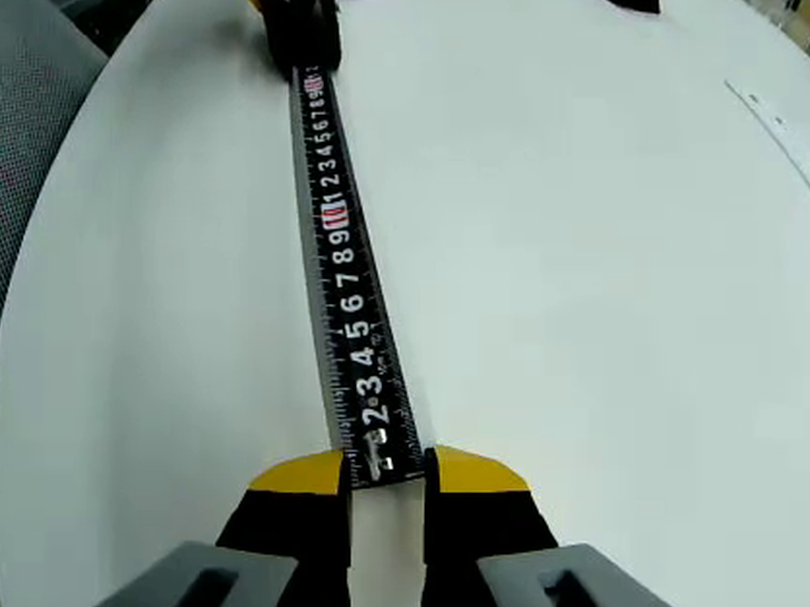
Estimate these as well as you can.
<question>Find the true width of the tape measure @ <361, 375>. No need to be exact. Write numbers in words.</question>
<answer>three centimetres</answer>
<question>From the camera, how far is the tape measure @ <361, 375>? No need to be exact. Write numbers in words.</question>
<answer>thirteen centimetres</answer>
